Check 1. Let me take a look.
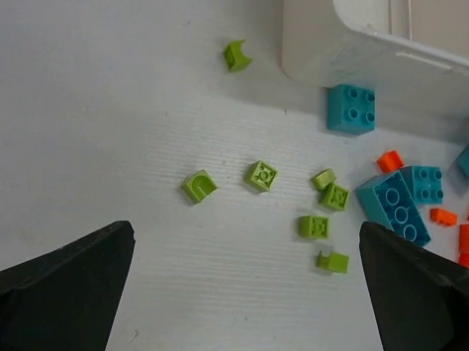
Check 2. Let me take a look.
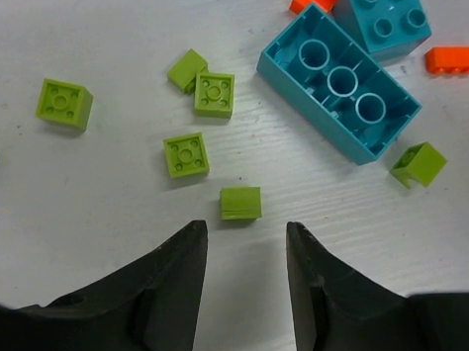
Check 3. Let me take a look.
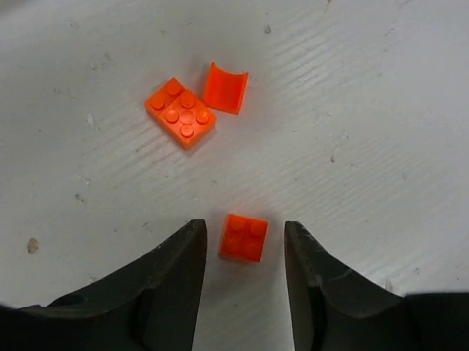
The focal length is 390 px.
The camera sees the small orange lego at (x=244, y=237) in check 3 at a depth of fifteen centimetres.
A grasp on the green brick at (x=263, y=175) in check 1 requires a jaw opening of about two centimetres.
